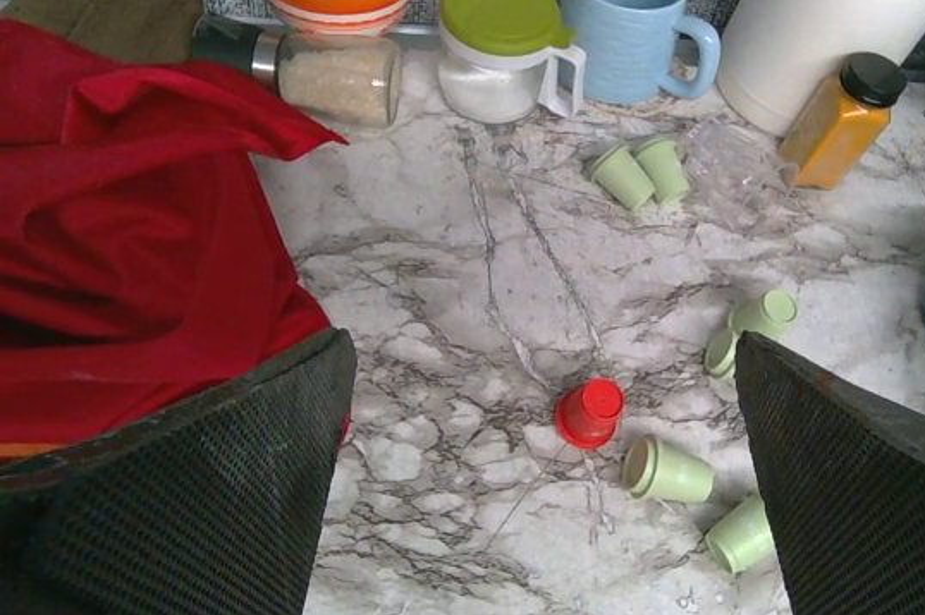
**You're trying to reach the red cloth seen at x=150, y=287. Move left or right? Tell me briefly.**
I'd say left.

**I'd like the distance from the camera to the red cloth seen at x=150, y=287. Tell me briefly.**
Roughly 13.5 inches from the viewpoint.

